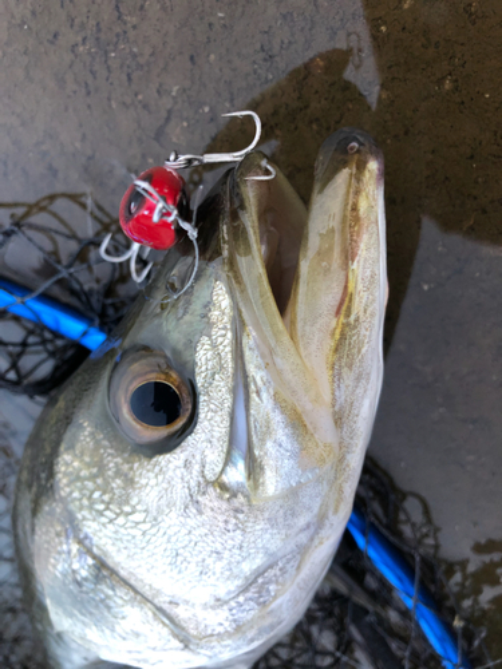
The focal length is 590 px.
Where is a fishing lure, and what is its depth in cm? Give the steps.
Position in the image: (168, 205)
Opposite edges: (114, 261), (255, 113)
Size in the image = sqrt((255 - 114)^2 + (261 - 113)^2) = 204 px
Real size: about 3.9 cm
Distance = focal length * real size / size in the image = 590 * 3.9 / 204 = 11.3 cm
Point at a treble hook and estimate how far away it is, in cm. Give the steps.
Position in the image: (217, 157)
Opposite edges: (166, 166), (260, 127)
Size in the image = sqrt((260 - 166)^2 + (166 - 127)^2) = 102 px
Real size: about 2.1 cm
Distance = focal length * real size / size in the image = 590 * 2.1 / 102 = 12.1 cm
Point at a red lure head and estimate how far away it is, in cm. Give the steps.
Position in the image: (146, 209)
Opposite edges: (141, 242), (169, 167)
Size in the image = sqrt((169 - 141)^2 + (242 - 167)^2) = 80 px
Real size: about 1.5 cm
Distance = focal length * real size / size in the image = 590 * 1.5 / 80 = 11.1 cm
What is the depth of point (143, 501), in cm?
11.9
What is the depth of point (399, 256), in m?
0.168
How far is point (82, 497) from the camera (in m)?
0.125
